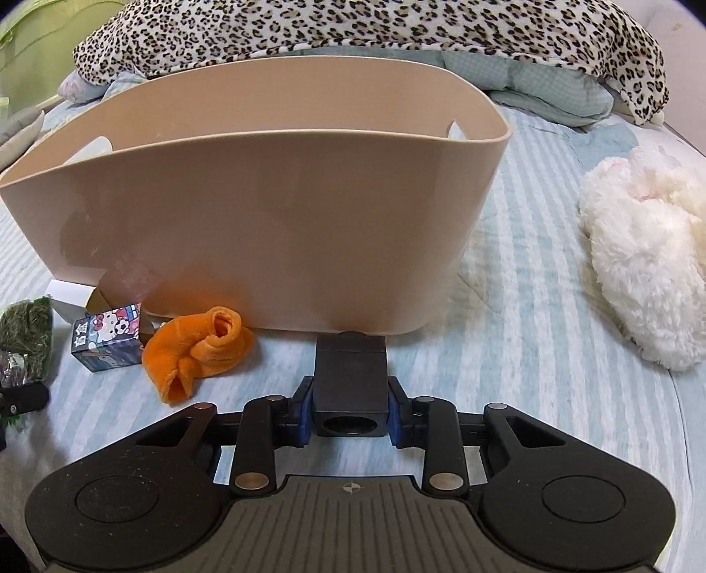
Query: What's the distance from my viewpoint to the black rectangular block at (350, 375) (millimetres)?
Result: 121
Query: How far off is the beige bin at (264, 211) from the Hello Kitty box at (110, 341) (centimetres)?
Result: 12
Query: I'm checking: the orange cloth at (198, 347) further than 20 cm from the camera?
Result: No
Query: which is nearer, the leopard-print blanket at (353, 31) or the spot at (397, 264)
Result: spot at (397, 264)
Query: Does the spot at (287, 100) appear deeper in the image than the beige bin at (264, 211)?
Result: Yes
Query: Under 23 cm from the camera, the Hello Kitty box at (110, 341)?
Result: Yes
